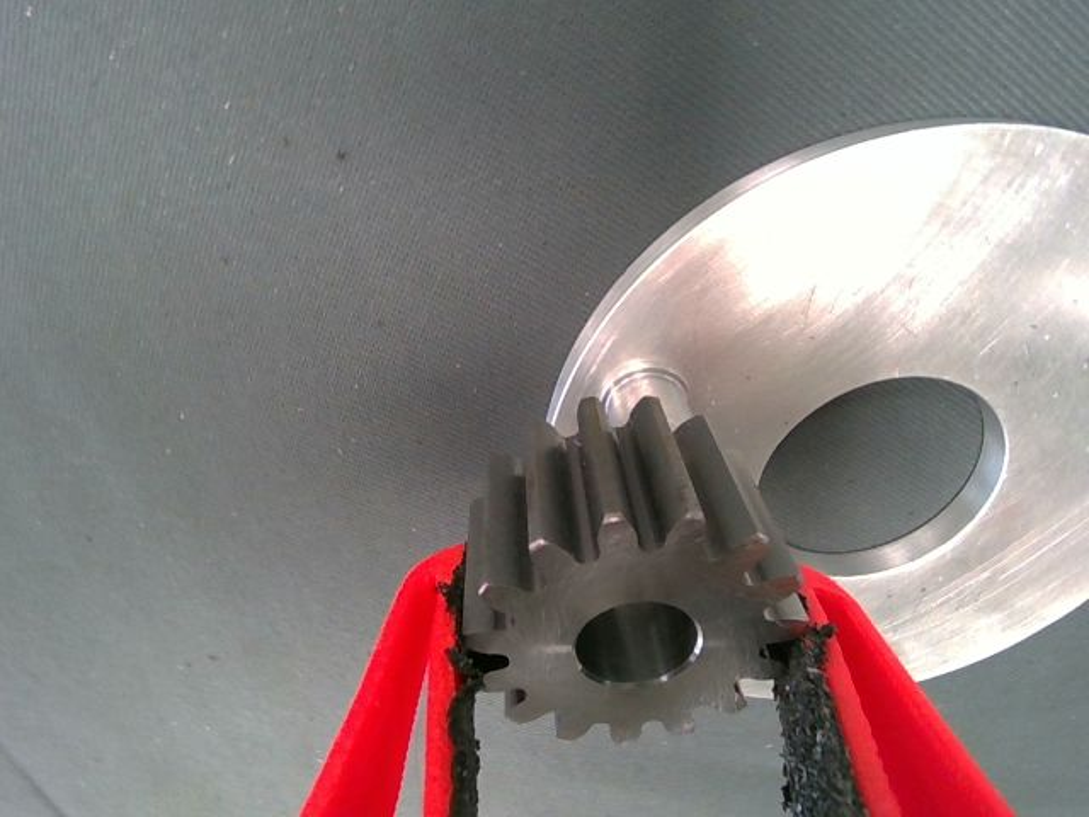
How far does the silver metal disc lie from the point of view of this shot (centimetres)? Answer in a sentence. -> It's about 10.7cm away.
